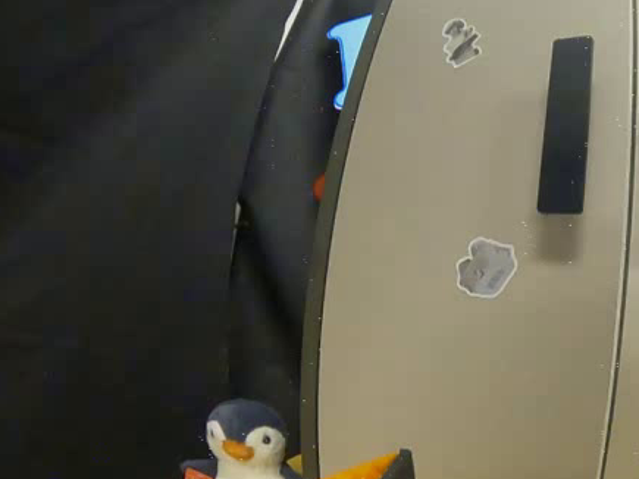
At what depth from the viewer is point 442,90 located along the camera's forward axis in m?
0.40

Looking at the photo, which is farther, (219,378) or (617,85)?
(219,378)

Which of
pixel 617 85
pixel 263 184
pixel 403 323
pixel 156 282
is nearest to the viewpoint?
pixel 617 85

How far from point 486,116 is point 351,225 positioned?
6.47 inches

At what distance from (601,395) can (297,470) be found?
0.50 metres

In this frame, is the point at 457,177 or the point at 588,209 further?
the point at 457,177

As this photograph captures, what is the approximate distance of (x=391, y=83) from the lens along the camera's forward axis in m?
0.44

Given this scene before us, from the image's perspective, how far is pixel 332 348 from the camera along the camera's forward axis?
0.43m

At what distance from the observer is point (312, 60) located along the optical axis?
124.6cm

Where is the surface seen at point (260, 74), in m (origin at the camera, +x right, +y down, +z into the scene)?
(-0.196, -0.488, 1.211)

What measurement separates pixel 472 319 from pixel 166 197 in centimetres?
80.1

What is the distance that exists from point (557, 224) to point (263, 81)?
108.4cm

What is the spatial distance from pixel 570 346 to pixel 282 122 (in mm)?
1048

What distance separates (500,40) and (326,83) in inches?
35.30

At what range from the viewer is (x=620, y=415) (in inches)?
11.07

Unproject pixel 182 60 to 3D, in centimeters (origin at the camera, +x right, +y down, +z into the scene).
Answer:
(-35.6, -43.7, 98.7)

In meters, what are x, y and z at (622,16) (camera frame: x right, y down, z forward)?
(0.233, -0.227, 0.300)

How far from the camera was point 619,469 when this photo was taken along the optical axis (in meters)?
0.28

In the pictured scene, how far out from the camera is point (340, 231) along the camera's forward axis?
0.45 m

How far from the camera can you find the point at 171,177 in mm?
991

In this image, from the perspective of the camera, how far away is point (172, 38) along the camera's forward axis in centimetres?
94.7

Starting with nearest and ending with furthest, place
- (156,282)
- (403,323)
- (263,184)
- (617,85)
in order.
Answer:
(617,85) < (403,323) < (156,282) < (263,184)
